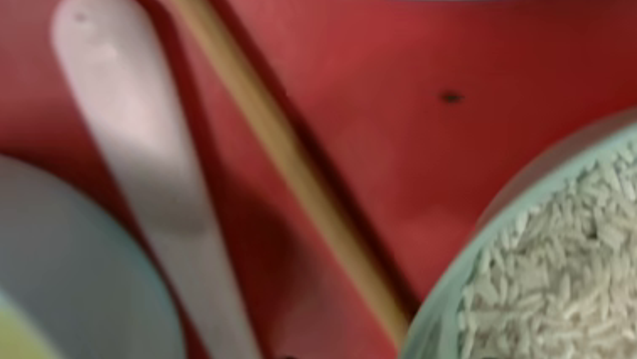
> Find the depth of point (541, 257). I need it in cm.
11.3 cm
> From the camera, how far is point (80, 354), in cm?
9.9 cm
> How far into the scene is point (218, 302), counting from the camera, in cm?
14.3 cm
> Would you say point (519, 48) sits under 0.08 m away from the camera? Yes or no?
no
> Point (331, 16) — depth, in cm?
11.5 cm
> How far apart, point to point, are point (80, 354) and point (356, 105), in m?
0.071 m
